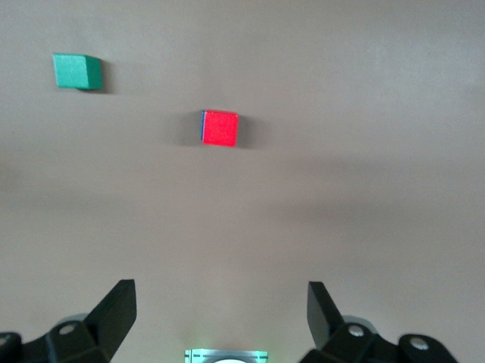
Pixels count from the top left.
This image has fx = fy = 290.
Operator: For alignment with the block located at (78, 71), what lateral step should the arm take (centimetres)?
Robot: 24.2 to the left
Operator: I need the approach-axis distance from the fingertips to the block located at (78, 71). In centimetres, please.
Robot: 31.1
